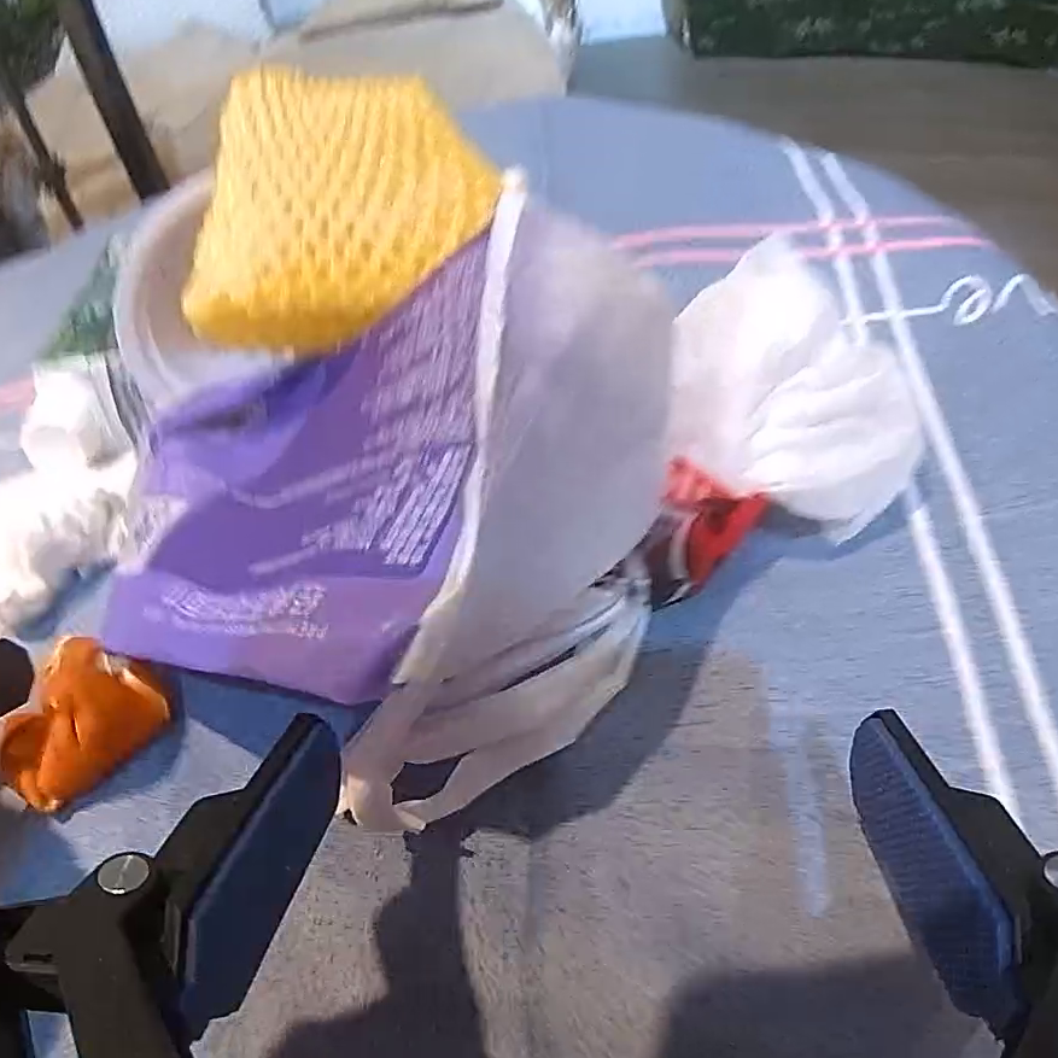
Q: Say the white plastic bag at [791, 409] is blown leftward. Does it drift toward the middle or the edge of the image?
A: The middle.
Q: Where should a robot be, right or left of the white plastic bag at [791, 409], to pull it away from the side edge of the picture it's nearest?
A: Left.
Q: In a 1x2 grid whose cells are indexed by increasing x, which cell contains the white bowl at [169, 360], column 1 or column 0?
A: Column 0.
